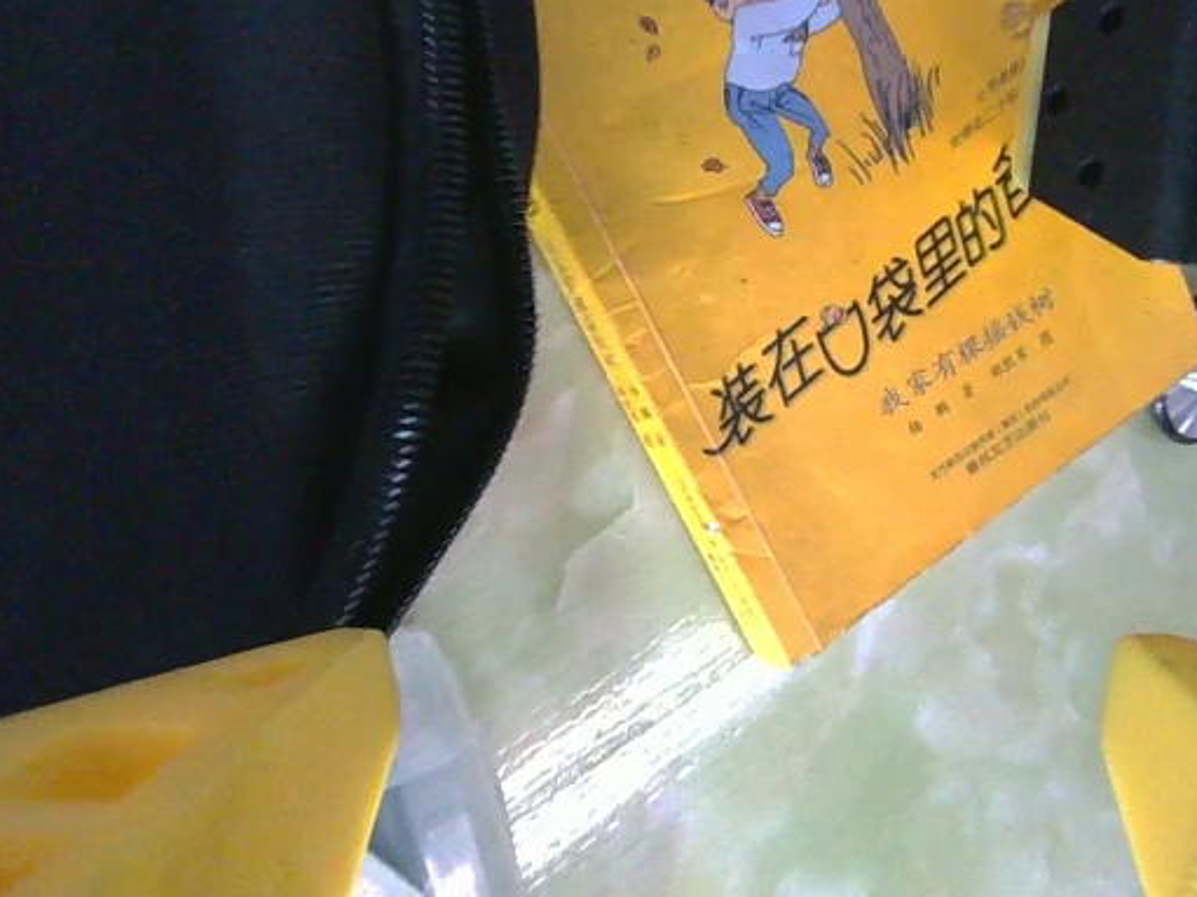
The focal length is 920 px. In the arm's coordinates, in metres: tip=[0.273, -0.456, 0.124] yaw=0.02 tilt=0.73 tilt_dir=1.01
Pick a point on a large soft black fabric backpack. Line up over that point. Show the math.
Large soft black fabric backpack: at (261, 24)
Where the gripper would land: (527, 514)
Gap right in the picture ≈ -0.050 m
Gap up in the picture ≈ 0.068 m
Picture right, in the arm's axes = (cos(yaw), sin(yaw)) = (cos(0.02), sin(0.02)) = (1.000, 0.020)
Picture up, in the arm's axes = (-sin(yaw), cos(yaw)) = (-0.020, 1.000)
Move = gap right × picture right + gap up × picture up = -0.050 × (1.000, 0.020) + 0.068 × (-0.020, 1.000) = (-0.051, 0.067) m
Goal = tip + move = (0.273, -0.456) + (-0.051, 0.067) = (0.222, -0.389) m
Distance to move = √((-0.051)² + 0.067²) = 0.084 m
Lined up before the move (within 0.02 m)? 0.084 ≥ 0.02, so no
